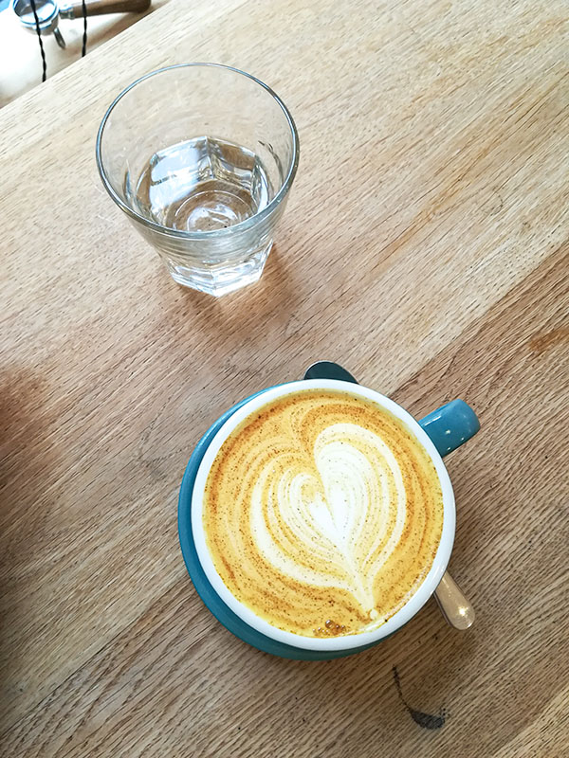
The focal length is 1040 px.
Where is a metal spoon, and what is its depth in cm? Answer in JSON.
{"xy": [447, 583], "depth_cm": 42.8}
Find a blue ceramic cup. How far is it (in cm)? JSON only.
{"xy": [212, 586], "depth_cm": 40.1}
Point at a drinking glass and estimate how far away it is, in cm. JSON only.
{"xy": [201, 170], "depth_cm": 48.1}
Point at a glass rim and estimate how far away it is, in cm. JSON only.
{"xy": [212, 231], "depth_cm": 42.5}
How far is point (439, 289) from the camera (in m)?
0.480
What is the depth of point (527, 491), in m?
0.451
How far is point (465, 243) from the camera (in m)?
0.488
